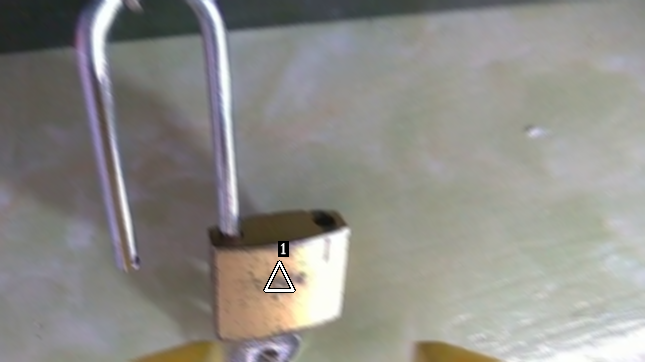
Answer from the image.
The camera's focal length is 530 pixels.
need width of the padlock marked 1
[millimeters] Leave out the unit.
30

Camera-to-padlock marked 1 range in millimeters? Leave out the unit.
112

